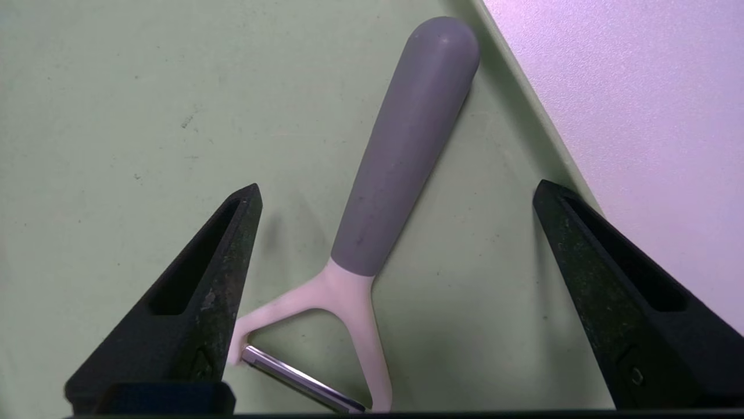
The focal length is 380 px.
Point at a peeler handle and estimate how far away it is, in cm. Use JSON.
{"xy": [440, 57], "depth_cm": 11.0}
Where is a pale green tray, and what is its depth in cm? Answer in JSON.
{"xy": [189, 80], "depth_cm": 15.8}
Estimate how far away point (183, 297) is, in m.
0.083
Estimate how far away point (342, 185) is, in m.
0.152
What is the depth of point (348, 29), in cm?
14.5
